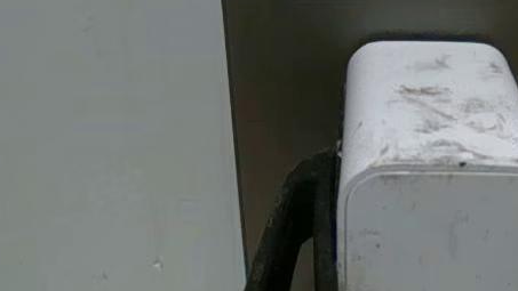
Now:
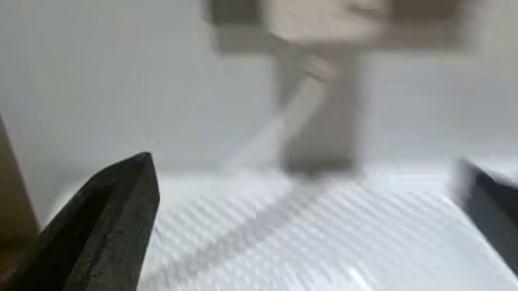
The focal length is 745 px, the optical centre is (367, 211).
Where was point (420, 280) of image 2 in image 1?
out of view
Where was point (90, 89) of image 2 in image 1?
out of view
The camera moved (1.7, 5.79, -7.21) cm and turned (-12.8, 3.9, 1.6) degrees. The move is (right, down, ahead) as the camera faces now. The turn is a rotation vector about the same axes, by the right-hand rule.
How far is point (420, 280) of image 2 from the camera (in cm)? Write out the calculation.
Same point in image 1: out of view, so can't triangulate
Estimated depth ≈ 29.1 cm
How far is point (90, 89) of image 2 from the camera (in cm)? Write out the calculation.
Same point in image 1: out of view, so can't triangulate
Estimated depth ≈ 25.4 cm
